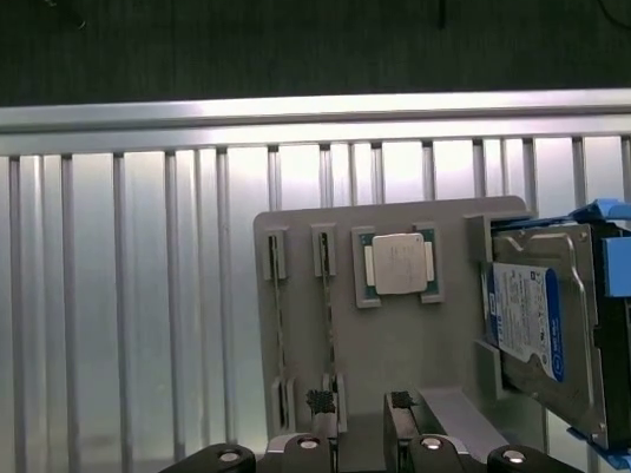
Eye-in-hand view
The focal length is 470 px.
**Not the pixel distance, the real one: how far is pixel 219,47 from the silver hard drive at 553,339?
[A] 2.11 m [B] 1.21 m**
[B] 1.21 m

**Depth of pixel 256,52 from the viewer?
[A] 1.24 m [B] 0.86 m**
[A] 1.24 m

**How far into the scene is pixel 216,84, counting from the camera?
[A] 0.60 m [B] 1.24 m**
[B] 1.24 m

**Depth reading at pixel 551,1?
[A] 2.21 m [B] 1.24 m**
[B] 1.24 m

**Not the pixel distance, the real one: how far is the square processor chip at 399,263 from pixel 282,157?
[A] 0.25 m [B] 0.12 m [C] 0.06 m [D] 0.03 m**
[B] 0.12 m

**Estimate the distance from the camera to the silver hard drive at 553,339.
[A] 0.42 m [B] 1.31 m [C] 0.74 m [D] 0.24 m**
[D] 0.24 m

**What's the depth of the square processor chip at 399,263 in this frame?
[A] 0.24 m [B] 0.33 m [C] 0.47 m**
[B] 0.33 m

